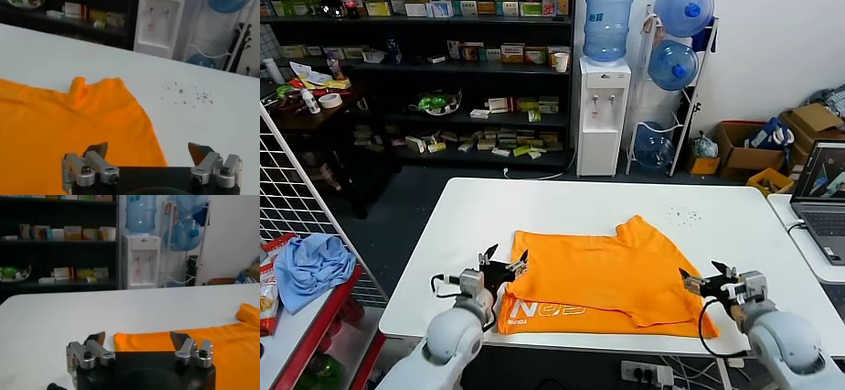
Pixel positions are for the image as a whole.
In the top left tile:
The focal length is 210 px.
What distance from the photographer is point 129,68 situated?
0.531 metres

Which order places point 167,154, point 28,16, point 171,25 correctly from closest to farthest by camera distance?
1. point 167,154
2. point 171,25
3. point 28,16

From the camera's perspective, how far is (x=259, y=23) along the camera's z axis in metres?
1.616

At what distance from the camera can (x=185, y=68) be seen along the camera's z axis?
564 millimetres

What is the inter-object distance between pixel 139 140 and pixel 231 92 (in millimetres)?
285

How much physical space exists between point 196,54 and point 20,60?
1483mm

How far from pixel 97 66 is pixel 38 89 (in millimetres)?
155

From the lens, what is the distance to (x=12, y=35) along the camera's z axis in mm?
617

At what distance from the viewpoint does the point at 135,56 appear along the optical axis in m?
0.592

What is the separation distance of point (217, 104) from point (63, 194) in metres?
0.347

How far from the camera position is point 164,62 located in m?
0.582

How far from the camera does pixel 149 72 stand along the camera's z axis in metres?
0.530

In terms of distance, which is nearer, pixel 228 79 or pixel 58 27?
pixel 228 79

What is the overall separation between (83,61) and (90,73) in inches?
2.60

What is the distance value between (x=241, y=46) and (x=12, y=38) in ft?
5.197

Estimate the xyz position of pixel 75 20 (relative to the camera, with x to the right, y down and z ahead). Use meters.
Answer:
(-0.451, -0.637, 1.759)

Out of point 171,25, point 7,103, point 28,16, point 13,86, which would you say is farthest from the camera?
point 28,16

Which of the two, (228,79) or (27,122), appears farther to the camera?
(228,79)

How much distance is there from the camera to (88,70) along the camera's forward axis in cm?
50.8

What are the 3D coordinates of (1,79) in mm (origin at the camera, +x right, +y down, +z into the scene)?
(-264, -36, 441)

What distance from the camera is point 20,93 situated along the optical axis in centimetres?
41.3

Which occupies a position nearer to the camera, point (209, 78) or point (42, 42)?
point (209, 78)

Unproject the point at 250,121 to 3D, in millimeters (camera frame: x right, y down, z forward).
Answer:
(244, 50, 413)
